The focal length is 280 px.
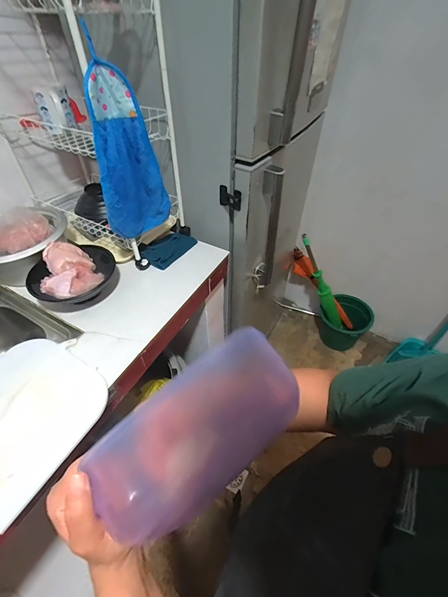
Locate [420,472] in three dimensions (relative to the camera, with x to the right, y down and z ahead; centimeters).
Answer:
(13.0, 11.5, 18.5)

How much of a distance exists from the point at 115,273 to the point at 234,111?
475 millimetres

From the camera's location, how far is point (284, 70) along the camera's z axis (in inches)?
21.25

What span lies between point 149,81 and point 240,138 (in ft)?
0.861

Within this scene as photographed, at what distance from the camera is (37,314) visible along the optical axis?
2.176ft

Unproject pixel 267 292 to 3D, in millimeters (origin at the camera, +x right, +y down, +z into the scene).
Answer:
(270, -39, 1740)

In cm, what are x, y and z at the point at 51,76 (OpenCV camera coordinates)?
(-45.7, -58.7, 74.3)

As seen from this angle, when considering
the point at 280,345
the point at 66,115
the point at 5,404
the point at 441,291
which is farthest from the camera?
the point at 280,345

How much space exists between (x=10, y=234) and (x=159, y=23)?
0.566m

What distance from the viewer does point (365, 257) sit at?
49.28 inches

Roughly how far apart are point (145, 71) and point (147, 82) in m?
0.022

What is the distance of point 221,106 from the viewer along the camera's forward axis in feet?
1.967

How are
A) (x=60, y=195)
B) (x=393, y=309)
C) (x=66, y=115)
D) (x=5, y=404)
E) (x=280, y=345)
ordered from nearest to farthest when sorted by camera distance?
1. (x=5, y=404)
2. (x=66, y=115)
3. (x=60, y=195)
4. (x=393, y=309)
5. (x=280, y=345)

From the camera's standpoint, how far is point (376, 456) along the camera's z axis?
0.697ft

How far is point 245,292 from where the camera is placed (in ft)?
3.283

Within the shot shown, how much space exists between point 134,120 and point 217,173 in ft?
0.762

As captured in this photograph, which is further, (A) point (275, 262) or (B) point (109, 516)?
(A) point (275, 262)

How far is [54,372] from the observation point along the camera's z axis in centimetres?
55.8

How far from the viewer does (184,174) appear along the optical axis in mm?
736

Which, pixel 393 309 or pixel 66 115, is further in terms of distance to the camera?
pixel 393 309

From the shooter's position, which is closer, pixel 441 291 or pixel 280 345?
pixel 441 291

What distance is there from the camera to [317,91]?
752 millimetres

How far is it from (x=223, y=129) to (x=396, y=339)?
1441mm
